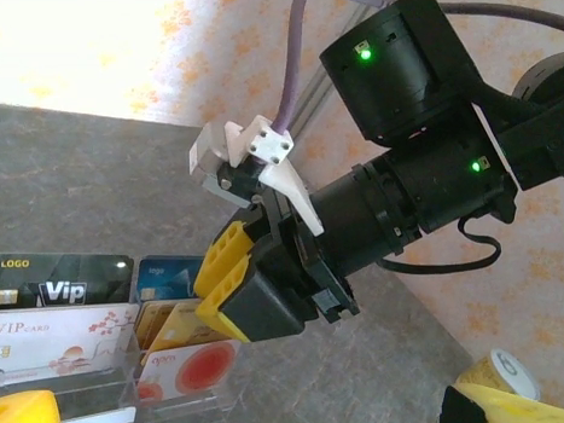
From the spot at pixel [7, 347], how far is the spot at pixel [19, 323] (millimeters)? No need to be exact. Reply in plain English. Looks like 17 mm.
From the spot at pixel [68, 242], how far is the spot at pixel [556, 251] (millimeters)? No need to be exact. Reply in plain English. Looks like 640 mm.
From the spot at pixel [35, 265], how far is the spot at pixel [481, 99] (millimeters)? No need to be exact. Reply in plain English. Looks like 268 mm.
What is the distance between the camera and the spot at pixel [68, 242] (millimeters)? No need to be exact. Reply in plain English. 451 mm or so.
Which is nearer in depth, the spot at pixel [7, 21] or the spot at pixel [481, 99]? Reply in plain English. The spot at pixel [481, 99] is the nearer one.
please estimate depth for the spot at pixel [7, 347]
Measure in millimeters. No need to be exact. Reply in plain English. Estimated at 262 mm.
Please report the distance between the lens and the spot at pixel [19, 323]. Measure in millimeters. No need to be exact. Reply in plain English. Around 261 mm.
Compute the depth of the spot at pixel [556, 251] in camera coordinates. Measure in millimeters. No need to be exact. Reply in plain English. It's about 690 mm away.
